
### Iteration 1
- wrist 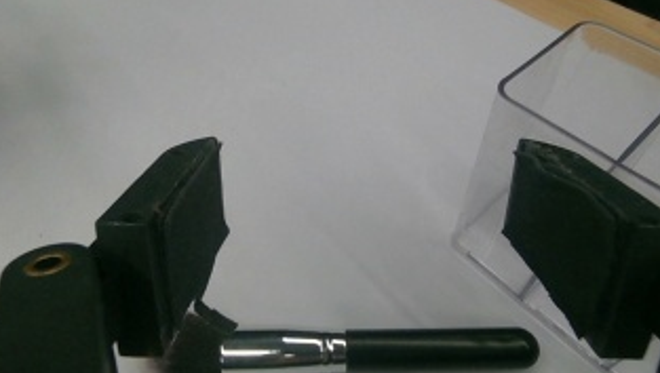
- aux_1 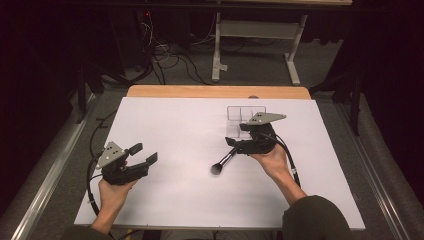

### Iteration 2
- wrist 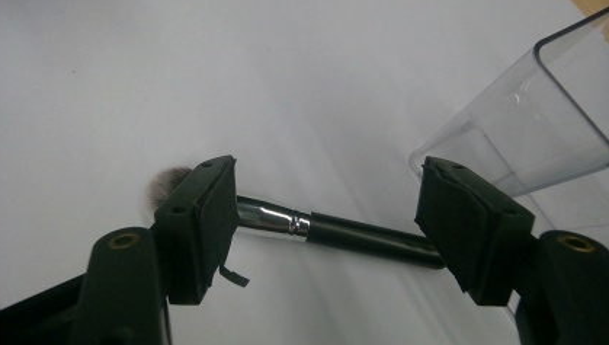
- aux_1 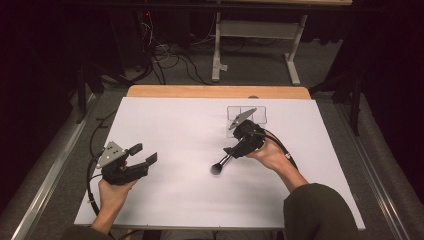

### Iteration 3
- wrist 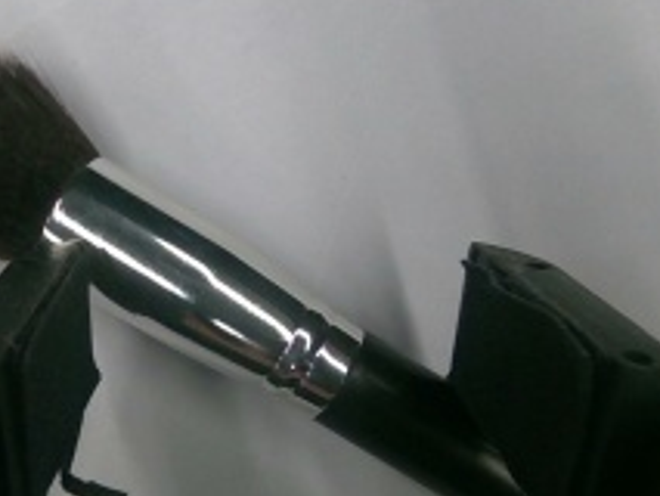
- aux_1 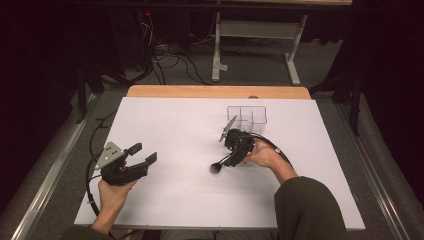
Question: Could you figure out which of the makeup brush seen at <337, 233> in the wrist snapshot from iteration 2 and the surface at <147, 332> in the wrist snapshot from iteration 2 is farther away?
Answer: The makeup brush seen at <337, 233> in the wrist snapshot from iteration 2 is farther.

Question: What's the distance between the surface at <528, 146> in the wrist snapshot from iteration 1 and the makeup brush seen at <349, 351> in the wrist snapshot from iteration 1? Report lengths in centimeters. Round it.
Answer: I get 12 cm.

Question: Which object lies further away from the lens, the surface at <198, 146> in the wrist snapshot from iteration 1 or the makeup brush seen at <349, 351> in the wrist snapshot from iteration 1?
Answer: The farther one is the makeup brush seen at <349, 351> in the wrist snapshot from iteration 1.

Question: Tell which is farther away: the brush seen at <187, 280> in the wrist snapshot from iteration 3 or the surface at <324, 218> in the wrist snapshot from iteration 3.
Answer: That's the surface at <324, 218> in the wrist snapshot from iteration 3.

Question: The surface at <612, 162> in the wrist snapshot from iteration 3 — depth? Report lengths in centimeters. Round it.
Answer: It's roughly 13 cm from the lens.

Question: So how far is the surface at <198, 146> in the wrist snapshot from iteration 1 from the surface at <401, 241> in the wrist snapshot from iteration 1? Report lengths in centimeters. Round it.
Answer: Somewhere around 16 cm.

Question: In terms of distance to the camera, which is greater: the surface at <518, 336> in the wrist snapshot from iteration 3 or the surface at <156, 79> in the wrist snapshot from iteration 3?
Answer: I think the surface at <156, 79> in the wrist snapshot from iteration 3.

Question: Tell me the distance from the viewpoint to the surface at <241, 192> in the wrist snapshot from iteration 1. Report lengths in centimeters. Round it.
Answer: Around 25 cm.

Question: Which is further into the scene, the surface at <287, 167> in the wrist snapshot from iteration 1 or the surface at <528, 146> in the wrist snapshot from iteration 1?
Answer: The surface at <287, 167> in the wrist snapshot from iteration 1 lies farther out.

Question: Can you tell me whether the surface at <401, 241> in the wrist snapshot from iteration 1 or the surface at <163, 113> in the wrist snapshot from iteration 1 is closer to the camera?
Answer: The surface at <401, 241> in the wrist snapshot from iteration 1 is the nearer one.

